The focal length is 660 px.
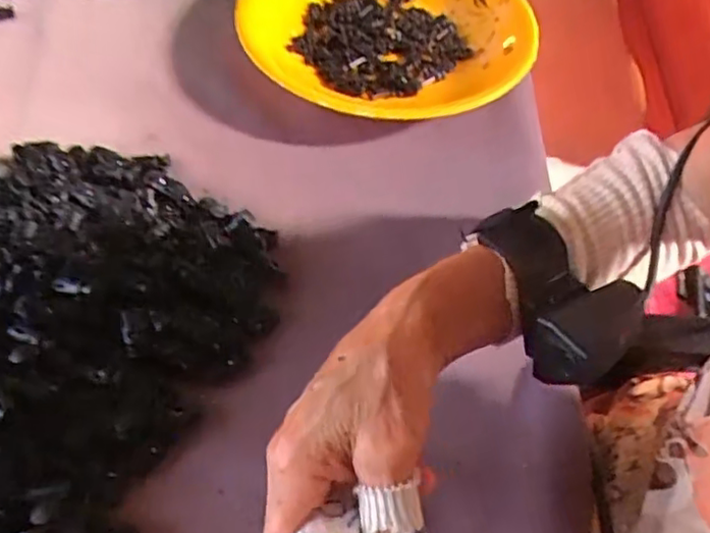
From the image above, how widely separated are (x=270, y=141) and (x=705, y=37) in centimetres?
142.0

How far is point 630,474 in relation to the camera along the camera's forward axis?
355 mm

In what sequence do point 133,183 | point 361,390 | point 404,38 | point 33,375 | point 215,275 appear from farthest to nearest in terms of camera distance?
1. point 404,38
2. point 133,183
3. point 215,275
4. point 33,375
5. point 361,390

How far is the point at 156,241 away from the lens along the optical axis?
0.409m

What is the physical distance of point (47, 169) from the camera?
17.85 inches

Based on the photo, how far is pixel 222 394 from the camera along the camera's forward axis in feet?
1.267

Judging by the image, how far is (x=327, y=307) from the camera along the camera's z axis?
0.430m

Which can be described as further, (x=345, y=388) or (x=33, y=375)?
(x=33, y=375)

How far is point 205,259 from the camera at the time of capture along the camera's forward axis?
0.406 m

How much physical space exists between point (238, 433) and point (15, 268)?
155mm

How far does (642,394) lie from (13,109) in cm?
48.9

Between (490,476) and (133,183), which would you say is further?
(133,183)

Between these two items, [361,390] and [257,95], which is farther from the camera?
[257,95]

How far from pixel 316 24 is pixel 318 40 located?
25mm

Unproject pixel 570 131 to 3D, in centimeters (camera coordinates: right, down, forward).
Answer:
(66.0, -41.1, 199.7)

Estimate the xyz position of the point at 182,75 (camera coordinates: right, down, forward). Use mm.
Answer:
(-137, -152, 525)

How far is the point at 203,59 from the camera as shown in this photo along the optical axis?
1.738 feet

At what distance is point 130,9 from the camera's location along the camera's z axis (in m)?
0.585

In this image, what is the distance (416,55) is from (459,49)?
4.1 centimetres

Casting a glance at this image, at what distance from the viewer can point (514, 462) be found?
0.382 metres

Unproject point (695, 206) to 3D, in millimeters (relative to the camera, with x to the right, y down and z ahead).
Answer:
(184, -33, 353)

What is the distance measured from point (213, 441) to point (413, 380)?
0.506ft

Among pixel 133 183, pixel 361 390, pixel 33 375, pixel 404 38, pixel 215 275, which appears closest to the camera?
pixel 361 390
